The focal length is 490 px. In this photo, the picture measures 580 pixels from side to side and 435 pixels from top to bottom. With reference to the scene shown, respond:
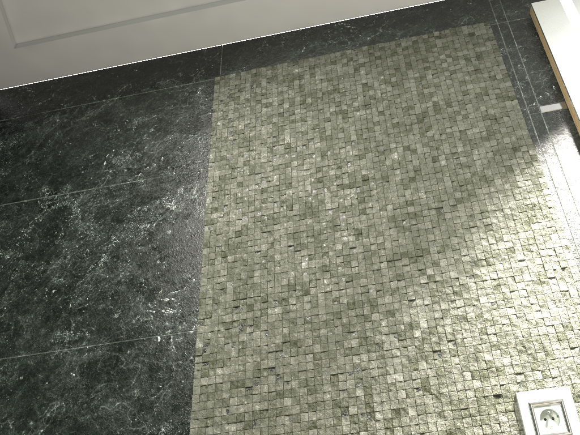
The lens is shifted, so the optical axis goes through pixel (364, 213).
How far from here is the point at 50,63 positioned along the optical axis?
1.99 metres

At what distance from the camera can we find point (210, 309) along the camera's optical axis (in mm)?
1404

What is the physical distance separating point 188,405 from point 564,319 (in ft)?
3.22

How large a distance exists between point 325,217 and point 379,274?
256 millimetres

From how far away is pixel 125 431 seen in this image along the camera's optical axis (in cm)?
127

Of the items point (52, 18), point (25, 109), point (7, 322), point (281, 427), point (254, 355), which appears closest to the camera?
point (281, 427)

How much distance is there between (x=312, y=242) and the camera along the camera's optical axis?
4.79ft

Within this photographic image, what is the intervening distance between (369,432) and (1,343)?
1130 millimetres

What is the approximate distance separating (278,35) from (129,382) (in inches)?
53.1

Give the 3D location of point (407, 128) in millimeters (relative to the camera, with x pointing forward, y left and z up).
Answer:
(1613, -141, 277)

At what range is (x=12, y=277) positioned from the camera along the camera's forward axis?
5.18 feet

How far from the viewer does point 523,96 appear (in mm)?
1603

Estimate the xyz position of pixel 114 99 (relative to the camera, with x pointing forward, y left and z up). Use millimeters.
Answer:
(1923, 971, 442)

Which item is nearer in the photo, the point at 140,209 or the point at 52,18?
the point at 140,209

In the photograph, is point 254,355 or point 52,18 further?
point 52,18

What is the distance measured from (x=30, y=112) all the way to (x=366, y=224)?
149 centimetres

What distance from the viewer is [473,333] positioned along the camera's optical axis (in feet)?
4.10

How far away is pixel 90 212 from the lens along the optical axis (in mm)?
1660

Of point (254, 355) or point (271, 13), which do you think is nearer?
point (254, 355)

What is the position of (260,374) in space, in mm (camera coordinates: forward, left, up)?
(1288, 271, -419)

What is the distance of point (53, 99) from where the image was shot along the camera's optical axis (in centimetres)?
199

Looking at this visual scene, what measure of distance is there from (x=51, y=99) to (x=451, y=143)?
63.3 inches

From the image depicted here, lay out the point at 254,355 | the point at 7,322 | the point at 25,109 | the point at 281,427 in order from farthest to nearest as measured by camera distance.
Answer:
the point at 25,109
the point at 7,322
the point at 254,355
the point at 281,427
